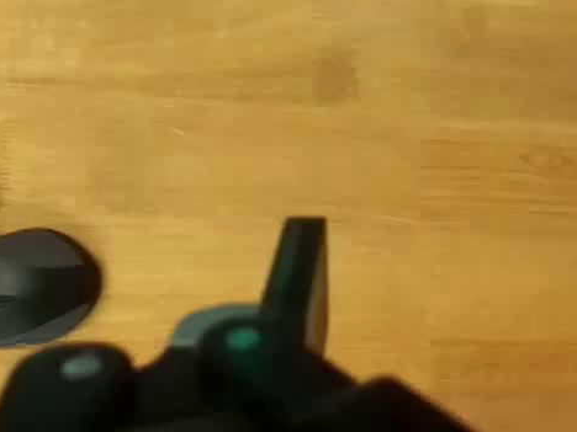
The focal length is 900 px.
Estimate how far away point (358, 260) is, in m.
0.60
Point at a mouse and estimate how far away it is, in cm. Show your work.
Position in the image: (10, 286)
Edges: (2, 236), (17, 344)
Apparent span = sqrt((17 - 2)^2 + (344 - 236)^2) = 109 px
Real span ≈ 6.4 cm
Depth = focal length * real span / apparent span = 900 * 6.4 / 109 = 52.8 cm
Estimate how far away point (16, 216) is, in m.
0.55
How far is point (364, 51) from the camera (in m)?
0.58
